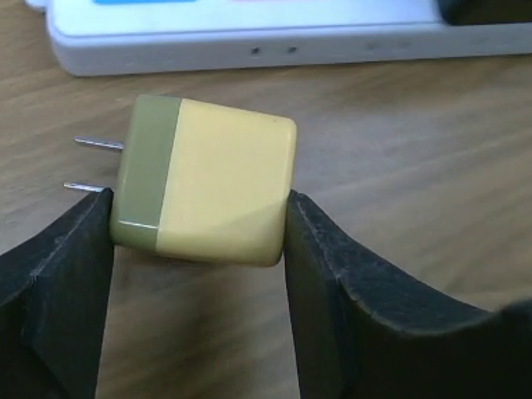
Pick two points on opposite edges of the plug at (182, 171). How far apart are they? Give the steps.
Actual span ≈ 4.0 cm
Endpoints: (171, 256), (192, 100)
Span in the image = √((192 − 171)² + (256 − 100)²) = 157 px
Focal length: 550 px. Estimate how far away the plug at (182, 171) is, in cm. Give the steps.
Depth = focal length × actual span / span in the image = 550 × 4.0 / 157 = 14.0 cm
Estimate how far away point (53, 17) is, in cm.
16.5
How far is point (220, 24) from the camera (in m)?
0.17
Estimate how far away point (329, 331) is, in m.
0.09
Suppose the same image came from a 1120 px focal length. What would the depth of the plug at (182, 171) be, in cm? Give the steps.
Depth = focal length × actual span / span in the image = 1120 × 4.0 / 157 = 28.5 cm
